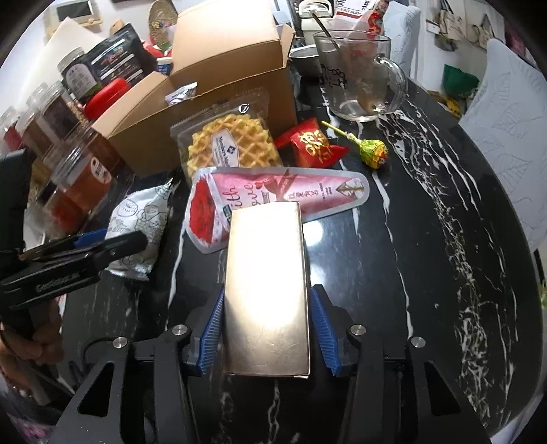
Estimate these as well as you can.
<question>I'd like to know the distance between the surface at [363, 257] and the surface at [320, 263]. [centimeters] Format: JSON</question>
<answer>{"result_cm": 3.1}</answer>
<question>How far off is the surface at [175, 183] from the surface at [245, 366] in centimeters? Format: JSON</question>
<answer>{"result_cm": 21.6}</answer>
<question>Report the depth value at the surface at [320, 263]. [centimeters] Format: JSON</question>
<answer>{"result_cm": 14.3}</answer>
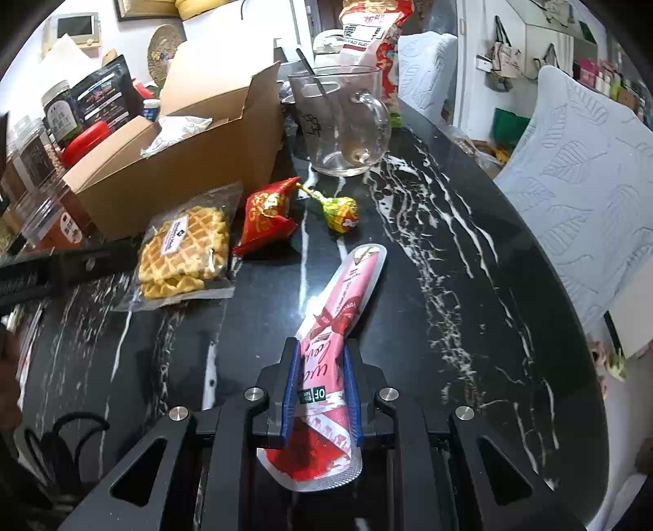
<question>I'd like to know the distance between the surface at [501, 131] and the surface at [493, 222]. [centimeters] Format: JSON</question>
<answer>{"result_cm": 205.3}</answer>
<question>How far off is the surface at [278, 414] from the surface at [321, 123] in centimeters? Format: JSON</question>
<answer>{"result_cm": 21.5}</answer>
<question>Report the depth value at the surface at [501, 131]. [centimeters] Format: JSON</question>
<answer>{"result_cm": 134.5}</answer>
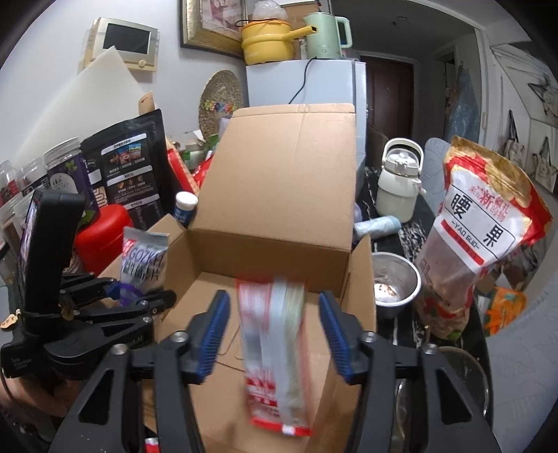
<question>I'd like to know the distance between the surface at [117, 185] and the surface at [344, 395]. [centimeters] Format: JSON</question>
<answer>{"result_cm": 38.7}</answer>
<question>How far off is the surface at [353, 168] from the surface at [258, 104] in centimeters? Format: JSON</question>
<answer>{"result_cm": 75.7}</answer>
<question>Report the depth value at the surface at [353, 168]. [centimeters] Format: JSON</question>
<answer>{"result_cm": 26.4}</answer>
